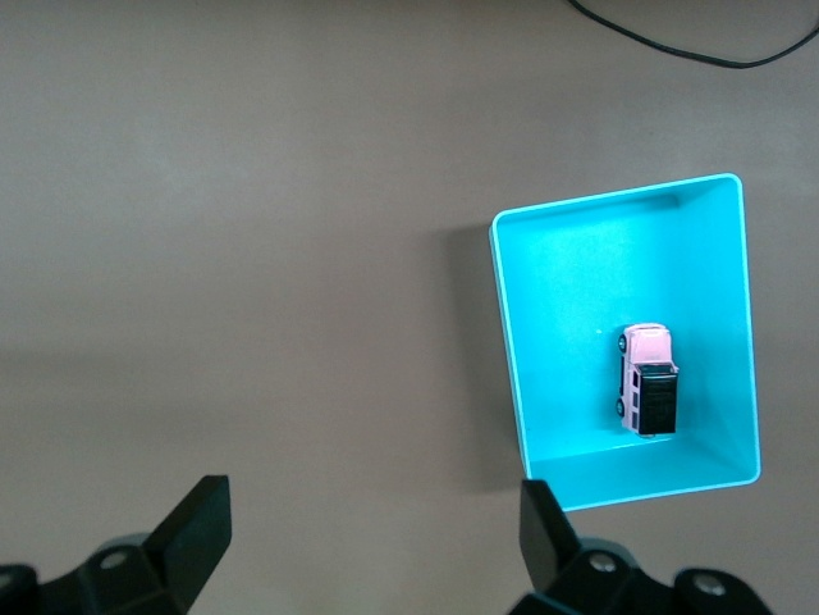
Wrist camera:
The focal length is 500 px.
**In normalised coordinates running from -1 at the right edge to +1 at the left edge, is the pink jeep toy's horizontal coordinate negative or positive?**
negative

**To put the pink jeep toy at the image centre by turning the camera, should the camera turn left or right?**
right

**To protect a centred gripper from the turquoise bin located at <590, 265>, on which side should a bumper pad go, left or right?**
right

